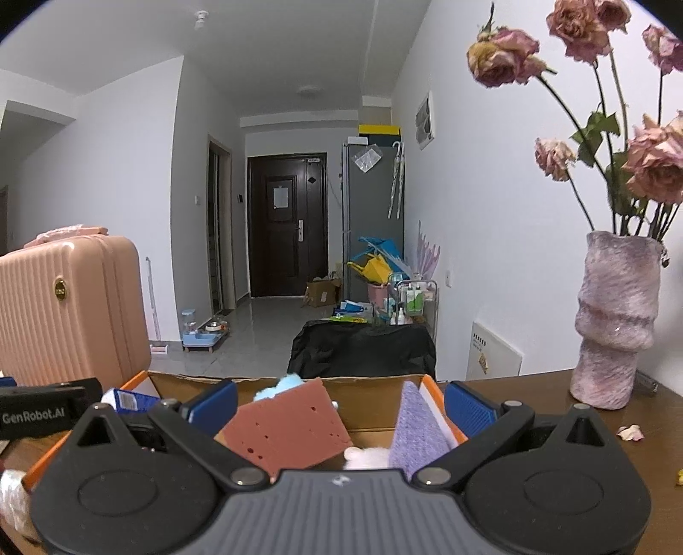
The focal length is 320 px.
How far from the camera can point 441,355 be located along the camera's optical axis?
177.8 cm

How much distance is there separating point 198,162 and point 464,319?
2.83m

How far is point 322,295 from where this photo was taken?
4.14m

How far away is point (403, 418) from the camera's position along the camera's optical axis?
0.629 feet

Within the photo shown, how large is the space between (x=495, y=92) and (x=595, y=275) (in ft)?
3.30

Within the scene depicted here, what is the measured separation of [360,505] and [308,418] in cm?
22.0

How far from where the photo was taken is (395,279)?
85.34 inches

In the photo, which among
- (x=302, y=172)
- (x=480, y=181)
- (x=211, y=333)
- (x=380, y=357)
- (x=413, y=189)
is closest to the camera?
(x=380, y=357)

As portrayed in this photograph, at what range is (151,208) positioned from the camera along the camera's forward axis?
224.6 cm

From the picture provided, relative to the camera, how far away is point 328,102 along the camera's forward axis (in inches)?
136.85

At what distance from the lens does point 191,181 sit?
260.4 centimetres

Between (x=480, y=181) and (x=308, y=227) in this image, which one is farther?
(x=308, y=227)

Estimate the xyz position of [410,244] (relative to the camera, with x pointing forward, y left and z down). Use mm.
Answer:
(2563, -560, -529)

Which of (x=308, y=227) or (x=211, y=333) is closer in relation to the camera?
(x=211, y=333)

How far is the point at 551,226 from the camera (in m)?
0.75

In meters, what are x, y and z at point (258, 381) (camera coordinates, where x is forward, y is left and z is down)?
(0.324, 0.089, 0.078)

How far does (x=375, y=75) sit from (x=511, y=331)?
111.76 inches

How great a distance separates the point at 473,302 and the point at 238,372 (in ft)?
5.74

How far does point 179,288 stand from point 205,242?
75.8 cm

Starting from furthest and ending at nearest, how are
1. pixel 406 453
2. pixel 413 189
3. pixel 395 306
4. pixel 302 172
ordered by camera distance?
pixel 302 172 > pixel 413 189 > pixel 395 306 > pixel 406 453

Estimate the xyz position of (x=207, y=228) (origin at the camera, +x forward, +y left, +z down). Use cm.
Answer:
(315.0, 145.7, -86.6)

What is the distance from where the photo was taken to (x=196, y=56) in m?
1.99

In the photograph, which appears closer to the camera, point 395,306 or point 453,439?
point 453,439
